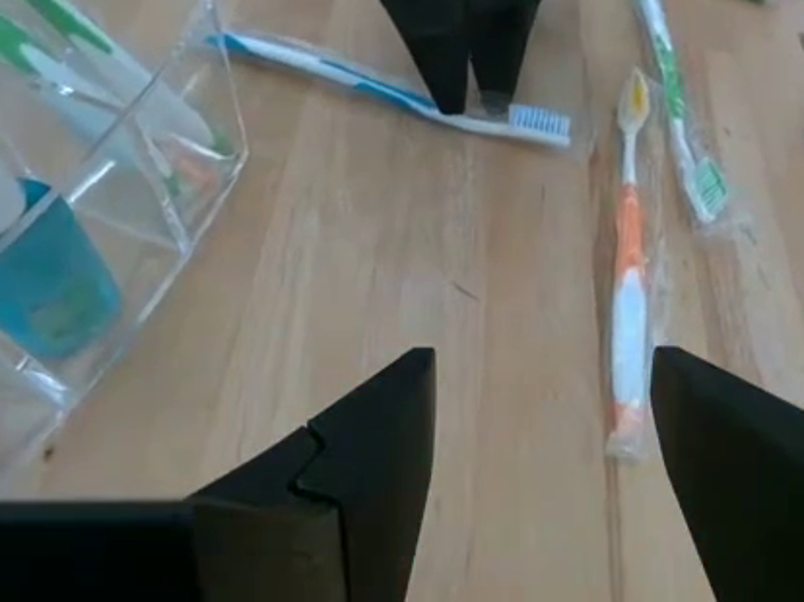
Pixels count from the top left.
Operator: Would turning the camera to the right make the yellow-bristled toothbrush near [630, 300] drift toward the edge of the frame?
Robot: No.
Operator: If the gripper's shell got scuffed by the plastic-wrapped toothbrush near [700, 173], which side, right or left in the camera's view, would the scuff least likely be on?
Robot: Left.
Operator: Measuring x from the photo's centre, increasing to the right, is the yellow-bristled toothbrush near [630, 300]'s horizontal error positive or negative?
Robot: Positive.
